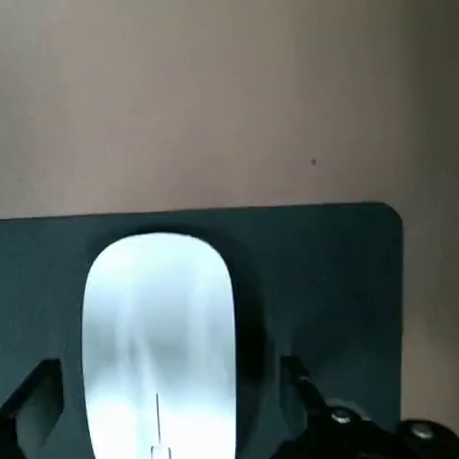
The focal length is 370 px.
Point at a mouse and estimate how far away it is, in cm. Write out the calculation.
Pixel: (158, 325)
Endpoints: (82, 345), (235, 345)
Apparent size = 235 - 82 = 153 px
True size ≈ 5.9 cm
Depth = focal length * true size / apparent size = 370 * 5.9 / 153 = 14.3 cm
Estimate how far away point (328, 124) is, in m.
0.14
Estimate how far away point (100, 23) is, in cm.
14.7
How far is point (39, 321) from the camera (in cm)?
16.3
